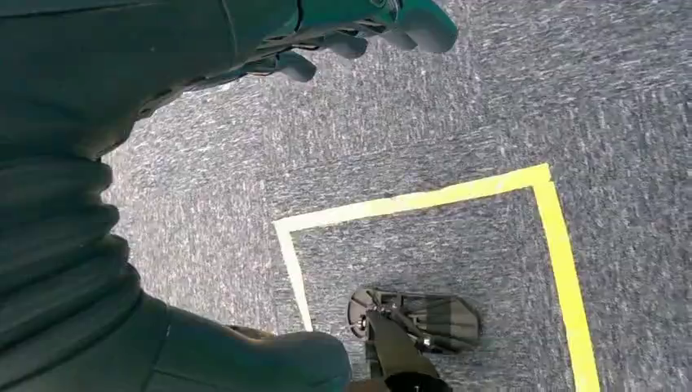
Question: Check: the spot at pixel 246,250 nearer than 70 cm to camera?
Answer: Yes.

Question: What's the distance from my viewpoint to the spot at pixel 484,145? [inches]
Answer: Around 10.7 in.

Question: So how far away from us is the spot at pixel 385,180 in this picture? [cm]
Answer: Around 30.4 cm.

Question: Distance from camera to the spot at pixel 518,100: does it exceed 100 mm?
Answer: Yes.

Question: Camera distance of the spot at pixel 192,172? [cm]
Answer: Around 40.3 cm.

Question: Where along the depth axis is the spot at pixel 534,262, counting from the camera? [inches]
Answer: Around 9.8 in.

